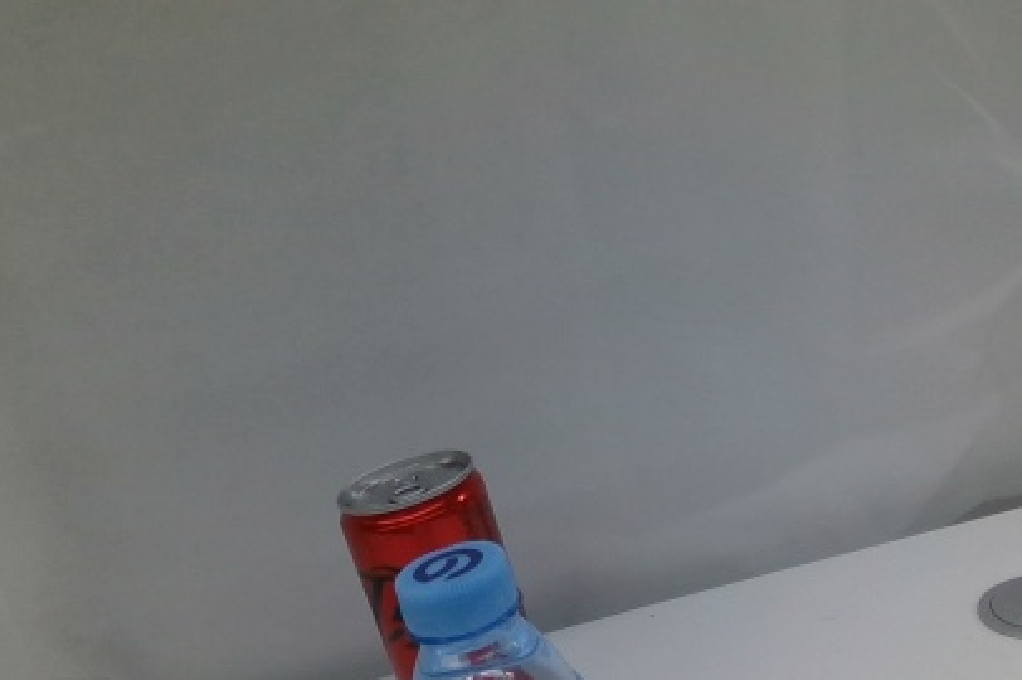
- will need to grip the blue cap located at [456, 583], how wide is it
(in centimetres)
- The estimated width of the blue cap located at [456, 583] is 3.0 centimetres.
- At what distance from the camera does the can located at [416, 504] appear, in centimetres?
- The depth of the can located at [416, 504] is 41.5 centimetres.
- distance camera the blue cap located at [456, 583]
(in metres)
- The blue cap located at [456, 583] appears at a camera distance of 0.293 metres.
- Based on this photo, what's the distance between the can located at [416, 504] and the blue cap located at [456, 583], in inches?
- The actual distance between the can located at [416, 504] and the blue cap located at [456, 583] is close to 4.9 inches.
